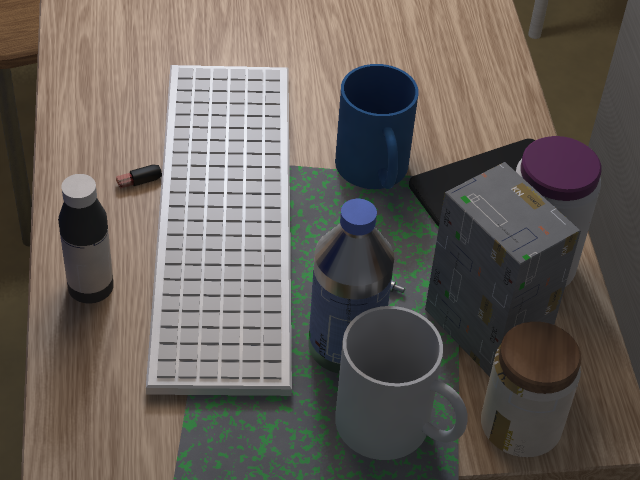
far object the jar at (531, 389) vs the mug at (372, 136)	mug
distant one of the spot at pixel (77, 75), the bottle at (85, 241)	spot at pixel (77, 75)
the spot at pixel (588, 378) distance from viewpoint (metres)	1.26
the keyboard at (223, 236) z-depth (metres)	1.33
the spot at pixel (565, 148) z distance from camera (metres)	1.25
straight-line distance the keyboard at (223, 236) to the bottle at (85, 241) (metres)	0.16
